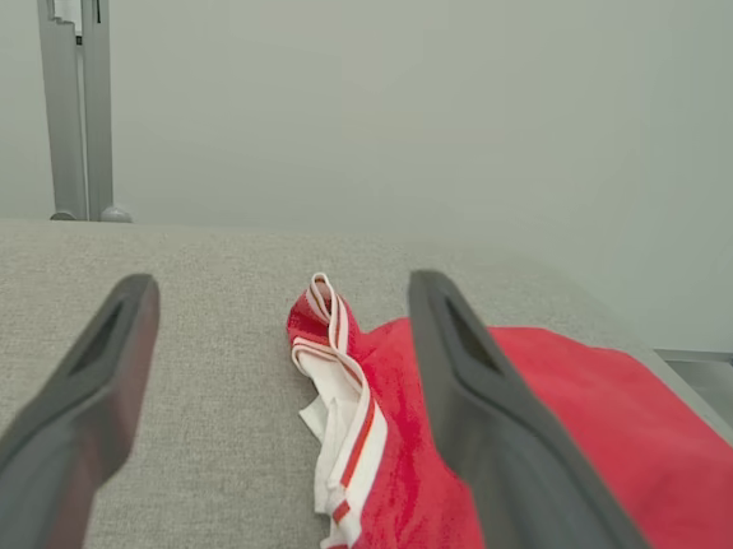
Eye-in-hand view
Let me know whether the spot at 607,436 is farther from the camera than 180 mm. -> Yes.
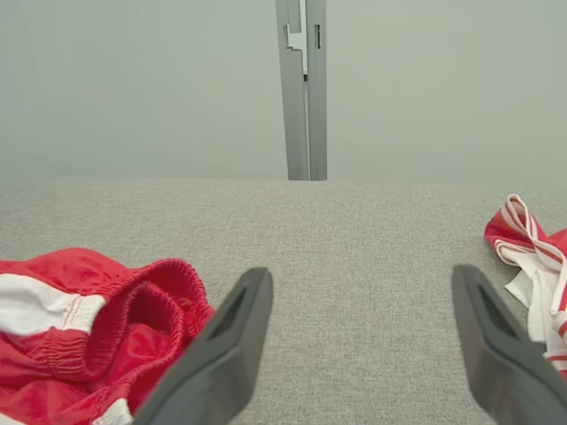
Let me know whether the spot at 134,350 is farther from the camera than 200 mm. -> Yes.
